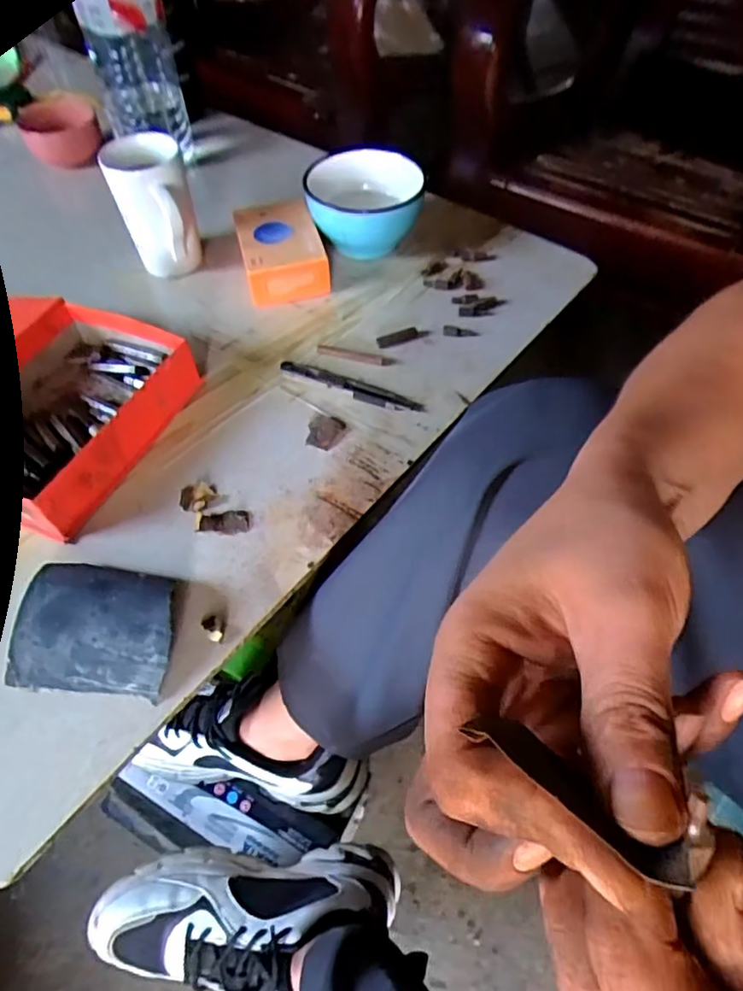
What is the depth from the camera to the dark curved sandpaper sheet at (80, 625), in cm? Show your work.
Edge pixels: (13, 622), (173, 639)
Actual span across the view: about 11.8 cm
Apparent span = sqrt((173 - 13)^2 + (639 - 622)^2) = 161 px
Focal length: about 580 px
Depth = focal length * actual span / apparent span = 580 * 11.8 / 161 = 42.5 cm
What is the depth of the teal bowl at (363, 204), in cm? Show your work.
Edge pixels: (303, 191), (424, 191)
Actual span across the view: about 14.5 cm
Apparent span = 424 - 303 = 121 px
Depth = focal length * actual span / apparent span = 580 * 14.5 / 121 = 69.5 cm
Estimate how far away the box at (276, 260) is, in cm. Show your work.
Edge pixels: (271, 204), (294, 304)
Actual span across the view: about 12.1 cm
Apparent span = sqrt((294 - 271)^2 + (304 - 204)^2) = 103 px
Depth = focal length * actual span / apparent span = 580 * 12.1 / 103 = 68.1 cm
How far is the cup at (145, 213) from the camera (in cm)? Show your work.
Edge pixels: (132, 134), (180, 277)
Actual span across the view: about 17.1 cm
Apparent span = sqrt((180 - 132)^2 + (277 - 134)^2) = 151 px
Depth = focal length * actual span / apparent span = 580 * 17.1 / 151 = 65.7 cm
